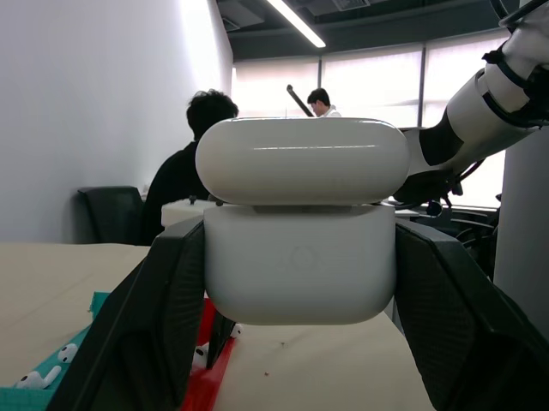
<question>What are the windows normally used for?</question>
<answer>They let daylight into the room.</answer>
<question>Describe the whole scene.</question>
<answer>A gripper with dark fingers holds a shiny white case with rounded edges over a pale tabletop, where red and teal items with white patterns lie. Behind it, two dark-haired people are near large windows with light coming through. A white and black robot arm reaches in from the right.</answer>
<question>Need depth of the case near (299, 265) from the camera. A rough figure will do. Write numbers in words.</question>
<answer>Eighty-four millimetres</answer>
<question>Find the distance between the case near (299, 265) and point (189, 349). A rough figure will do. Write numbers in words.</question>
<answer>Thirty-two millimetres</answer>
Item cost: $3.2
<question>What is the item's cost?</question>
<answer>$3.2</answer>
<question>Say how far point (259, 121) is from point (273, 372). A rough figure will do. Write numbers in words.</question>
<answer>Two hundred sixty-eight millimetres</answer>
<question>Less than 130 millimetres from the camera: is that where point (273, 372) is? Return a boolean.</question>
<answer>False</answer>
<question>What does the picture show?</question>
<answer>Black gripper fingers hold a glossy white rounded case above a table, with a robot arm and two people in the background.</answer>
